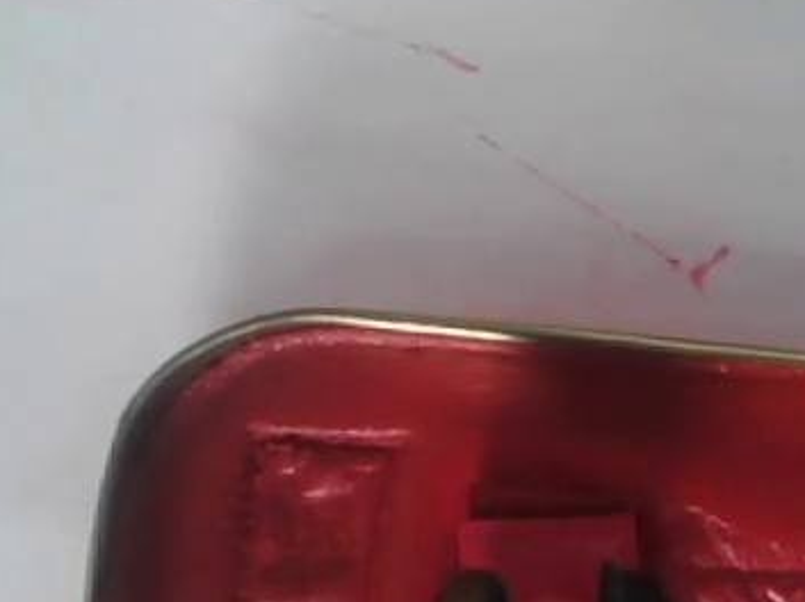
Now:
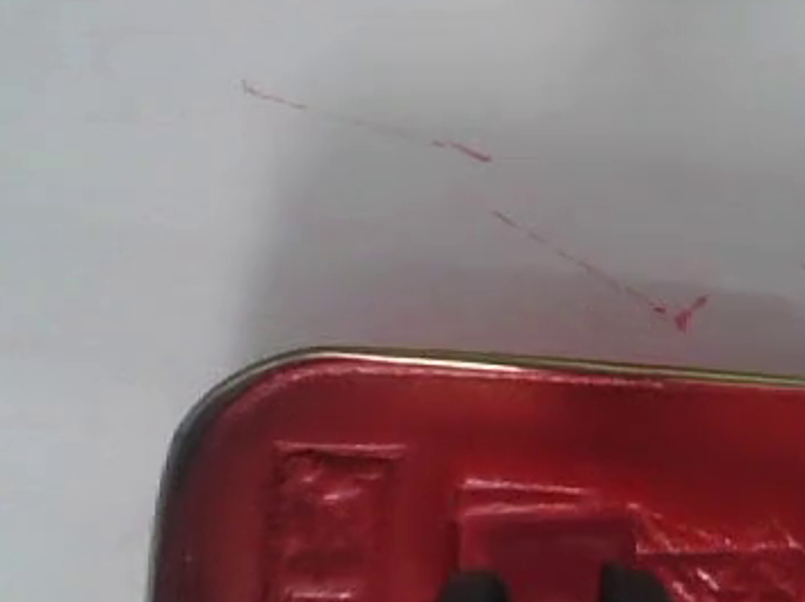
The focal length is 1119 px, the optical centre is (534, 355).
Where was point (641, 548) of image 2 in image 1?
[702, 561]
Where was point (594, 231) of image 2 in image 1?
[642, 178]
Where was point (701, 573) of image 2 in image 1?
[772, 595]
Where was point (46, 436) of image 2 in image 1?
out of view
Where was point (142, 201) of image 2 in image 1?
[92, 126]
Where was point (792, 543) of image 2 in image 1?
out of view
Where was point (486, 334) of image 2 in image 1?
[509, 299]
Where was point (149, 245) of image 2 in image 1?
[99, 179]
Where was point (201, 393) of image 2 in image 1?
[160, 361]
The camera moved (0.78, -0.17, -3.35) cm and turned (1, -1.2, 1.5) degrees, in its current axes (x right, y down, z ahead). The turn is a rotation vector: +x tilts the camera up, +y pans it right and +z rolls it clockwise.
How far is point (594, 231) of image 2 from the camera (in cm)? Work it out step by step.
Same point in image 1: (642, 178)
Lens distortion: small
Corrected for the turn = (642, 178) rotated by (-1, 1.2, -1.5) degrees = (661, 195)
Parallax in x = 661 - 594 = 67 px
Pixels from centre = 661 - 534 = 127 px
Depth = (focal length * move right - pixels from centre * move ahead) / parallax = (1119 * 0.78 - 127 * (-3.35)) / 67 = (872.82 - (-425.45)) / 67 = 1298.27 / 67 = 19.4 cm
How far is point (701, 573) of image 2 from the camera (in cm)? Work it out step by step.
Same point in image 1: (772, 595)
Lens distortion: small
Corrected for the turn = (772, 595) rotated by (-1, 1.2, -1.5) degrees = (804, 610)
Parallax in x = 804 - 701 = 103 px
Pixels from centre = 804 - 534 = 270 px
Depth = (focal length * move right - pixels from centre * move ahead) / parallax = (1119 * 0.78 - 270 * (-3.35)) / 103 = (872.82 - (-904.5)) / 103 = 1777.32 / 103 = 17.3 cm
